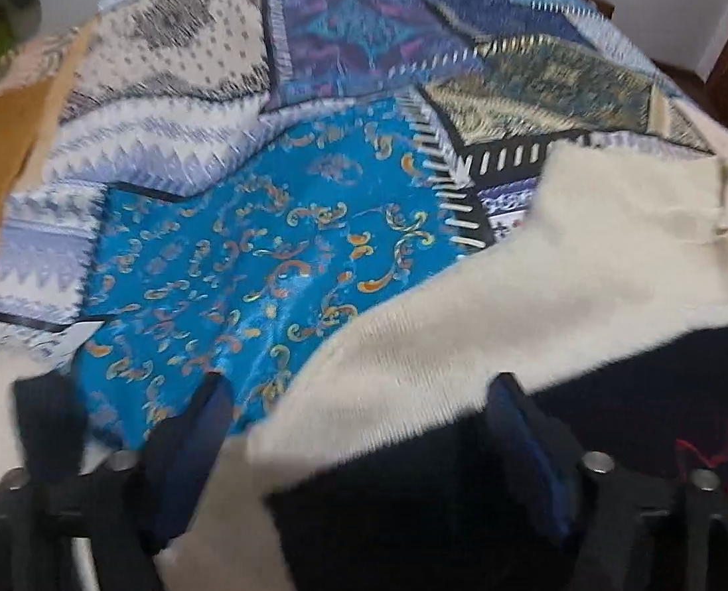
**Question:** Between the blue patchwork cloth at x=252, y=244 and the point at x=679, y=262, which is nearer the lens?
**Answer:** The point at x=679, y=262.

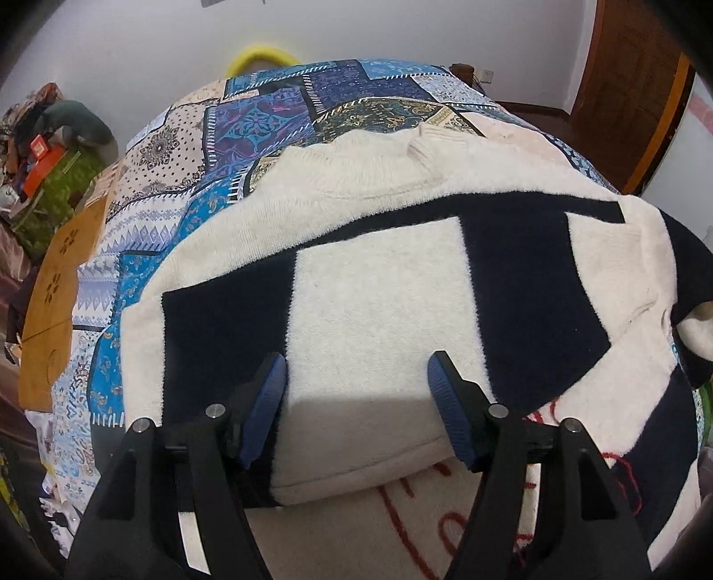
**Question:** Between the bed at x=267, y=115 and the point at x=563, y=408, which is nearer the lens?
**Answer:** The point at x=563, y=408.

